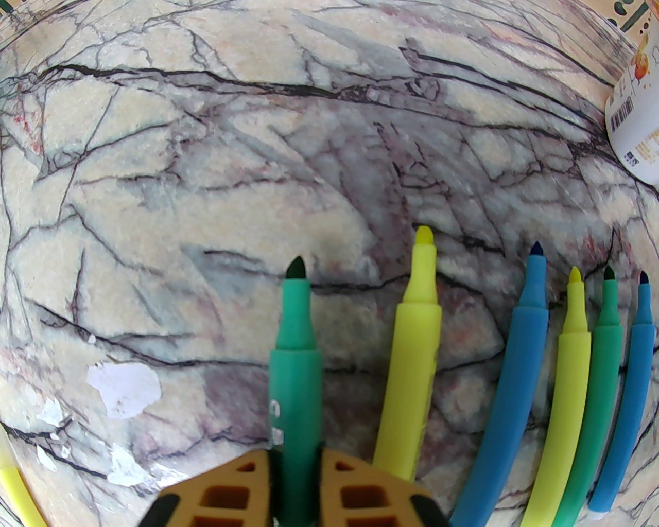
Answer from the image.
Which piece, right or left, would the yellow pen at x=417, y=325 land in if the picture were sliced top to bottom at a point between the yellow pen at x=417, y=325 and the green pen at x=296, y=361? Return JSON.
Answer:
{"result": "right"}
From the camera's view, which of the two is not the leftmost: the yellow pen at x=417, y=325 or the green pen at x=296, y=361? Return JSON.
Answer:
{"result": "the yellow pen"}
